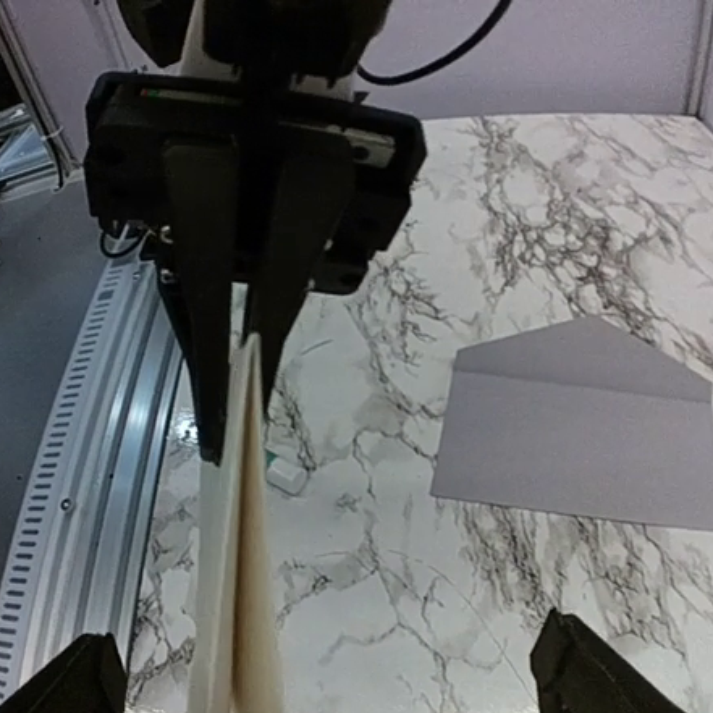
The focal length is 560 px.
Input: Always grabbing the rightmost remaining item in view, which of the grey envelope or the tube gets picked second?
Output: the tube
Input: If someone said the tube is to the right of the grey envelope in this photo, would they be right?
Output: no
